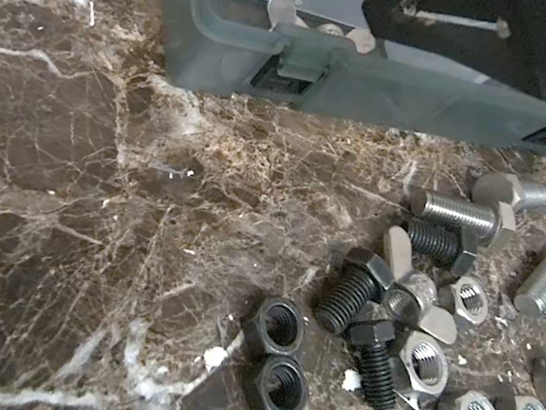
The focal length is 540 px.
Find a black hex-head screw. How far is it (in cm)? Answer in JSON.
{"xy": [364, 280], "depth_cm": 22.7}
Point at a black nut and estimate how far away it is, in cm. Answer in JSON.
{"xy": [274, 387], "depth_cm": 20.4}
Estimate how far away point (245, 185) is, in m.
0.238
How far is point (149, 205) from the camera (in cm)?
21.3
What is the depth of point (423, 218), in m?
0.271
